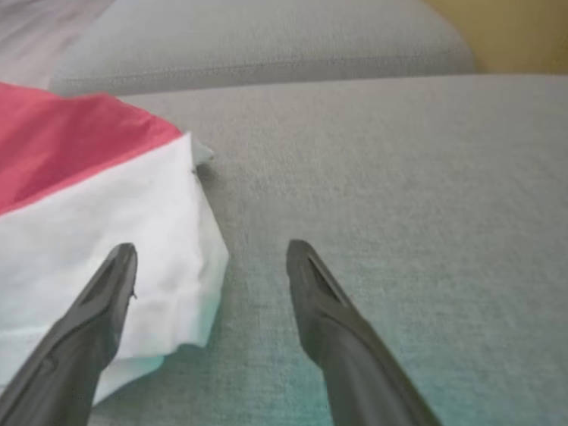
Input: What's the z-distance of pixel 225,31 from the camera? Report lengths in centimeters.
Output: 46 cm
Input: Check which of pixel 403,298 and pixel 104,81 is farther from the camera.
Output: pixel 104,81
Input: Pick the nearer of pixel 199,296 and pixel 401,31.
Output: pixel 199,296
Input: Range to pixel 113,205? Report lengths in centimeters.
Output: 13 cm
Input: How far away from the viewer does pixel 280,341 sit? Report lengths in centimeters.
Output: 12 cm
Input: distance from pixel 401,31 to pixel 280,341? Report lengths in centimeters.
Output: 46 cm
